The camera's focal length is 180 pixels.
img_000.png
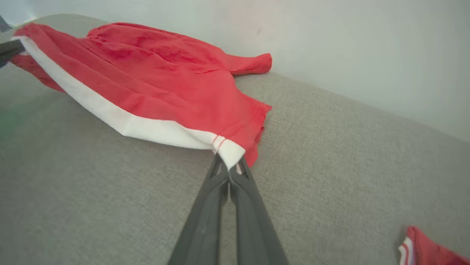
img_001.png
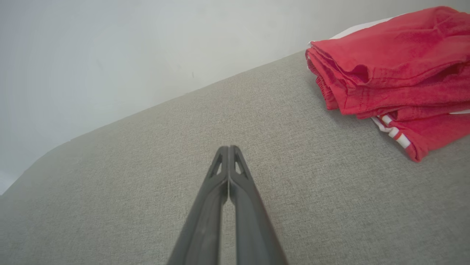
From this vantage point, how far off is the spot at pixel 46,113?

654 millimetres

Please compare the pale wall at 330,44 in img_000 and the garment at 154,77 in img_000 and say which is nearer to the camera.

the garment

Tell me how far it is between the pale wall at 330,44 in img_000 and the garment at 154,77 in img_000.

353 millimetres

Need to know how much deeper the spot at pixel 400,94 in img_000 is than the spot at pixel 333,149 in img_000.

159 millimetres

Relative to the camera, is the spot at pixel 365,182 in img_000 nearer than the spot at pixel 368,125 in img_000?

yes

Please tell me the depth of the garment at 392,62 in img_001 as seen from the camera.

168 millimetres

